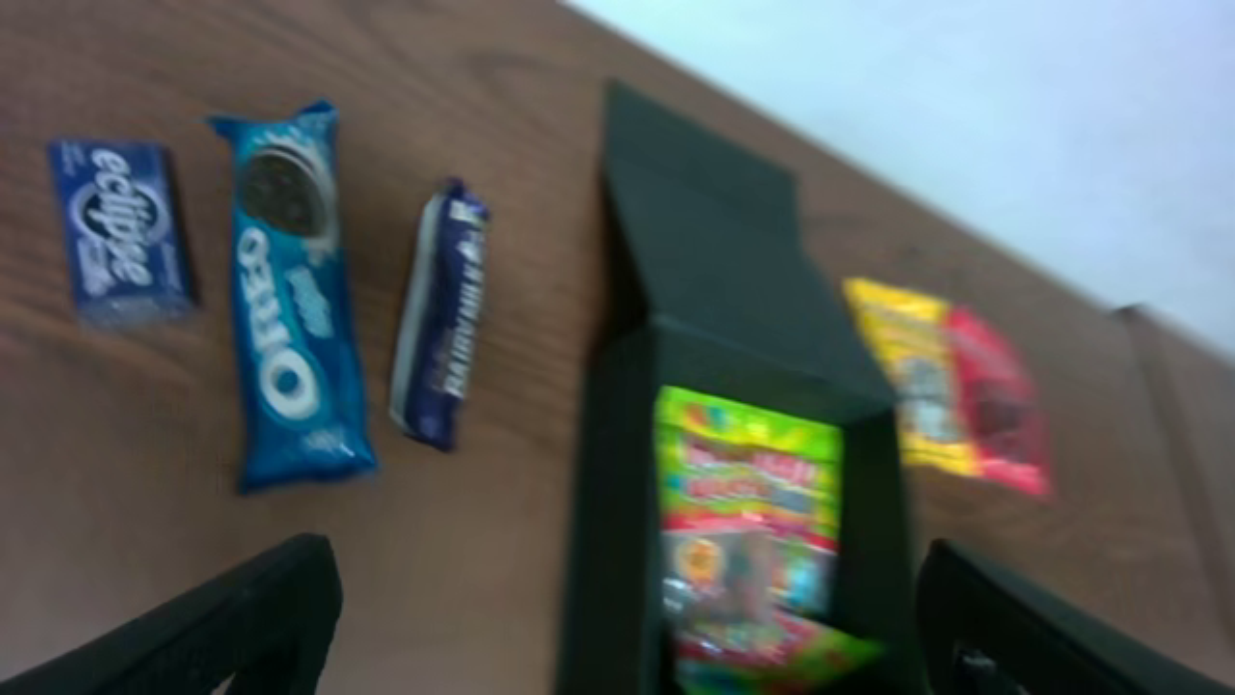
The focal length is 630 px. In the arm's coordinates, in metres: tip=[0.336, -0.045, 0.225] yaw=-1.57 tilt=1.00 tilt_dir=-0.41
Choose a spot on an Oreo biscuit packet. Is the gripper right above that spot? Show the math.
Oreo biscuit packet: at (301, 377)
Where the gripper would land: (336, 605)
Error right in the image ≈ -0.037 m
Error up in the image ≈ 0.087 m
Image right, in the arm's axes = (cos(yaw), sin(yaw)) = (cos(-1.57), sin(-1.57)) = (0.001, -1.000)
Image up, in the arm's axes = (-sin(yaw), cos(yaw)) = (1.000, 0.001)
Move = error right × image right + error up × image up = -0.037 × (0.001, -1.000) + 0.087 × (1.000, 0.001) = (0.087, 0.037) m
Goal = tip + move = (0.336, -0.045) + (0.087, 0.037) = (0.423, -0.008) m
Distance to move = √(0.087² + 0.037²) = 0.095 m
Lined up (within 0.02 m)? 0.095 ≥ 0.02, so no
